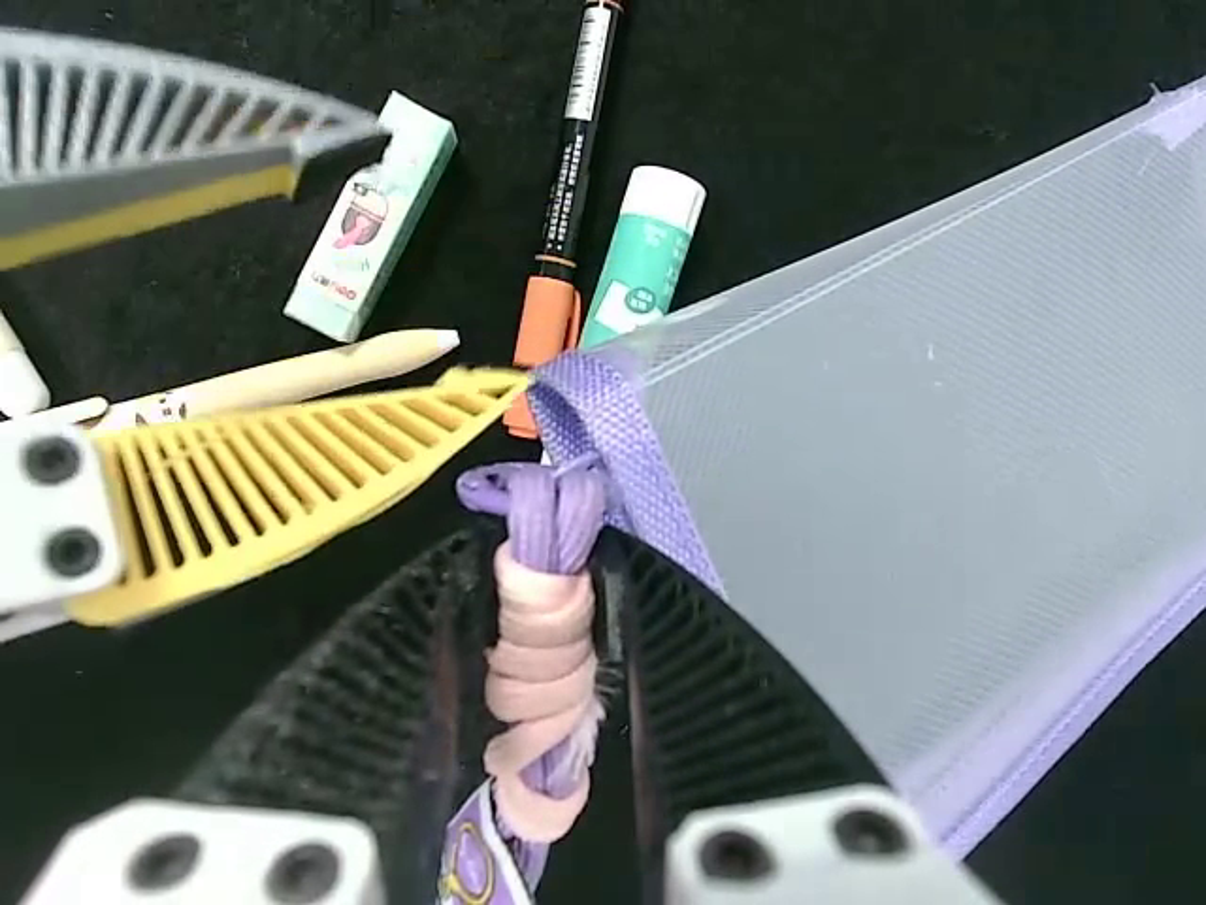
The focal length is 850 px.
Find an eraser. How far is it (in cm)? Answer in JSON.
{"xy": [372, 215], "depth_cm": 21.1}
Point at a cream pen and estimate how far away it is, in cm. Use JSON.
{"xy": [285, 387], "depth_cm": 21.5}
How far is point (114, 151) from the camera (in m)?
0.114
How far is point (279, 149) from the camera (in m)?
0.128
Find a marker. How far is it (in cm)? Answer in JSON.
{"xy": [568, 170], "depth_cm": 22.0}
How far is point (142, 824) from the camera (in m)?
0.062
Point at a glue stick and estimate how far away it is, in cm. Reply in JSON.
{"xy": [641, 255], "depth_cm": 21.3}
